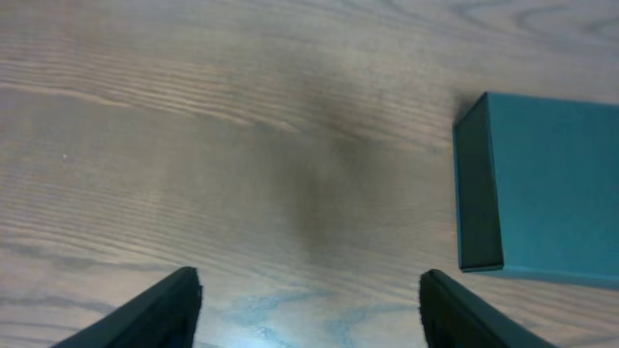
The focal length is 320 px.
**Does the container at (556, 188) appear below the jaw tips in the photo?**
no

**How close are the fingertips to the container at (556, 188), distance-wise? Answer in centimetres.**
30.1 cm

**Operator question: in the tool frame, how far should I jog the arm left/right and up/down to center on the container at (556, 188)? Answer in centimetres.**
right 22.8 cm, then down 6.8 cm

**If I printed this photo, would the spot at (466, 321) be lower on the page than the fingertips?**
yes

